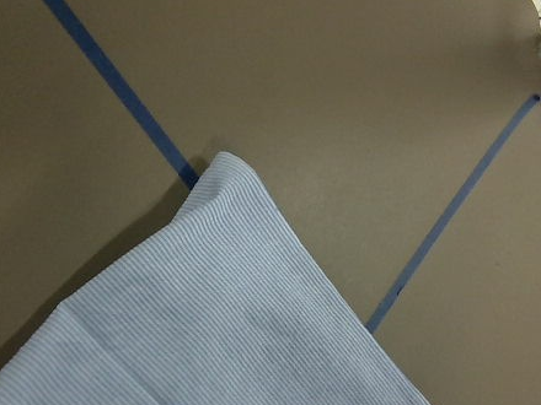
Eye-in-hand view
Looking through the camera, the spot at (232,355) is about 13 in away.
The distance separating the spot at (154,108) and the spot at (49,103) is roughly 2 in.
Of the two, the spot at (488,76) and the spot at (39,120), the farther is the spot at (488,76).
The range from the camera to the spot at (154,108) is 13 in.
The real-world distance between the spot at (488,76) and the spot at (232,355) is approximately 14 in.
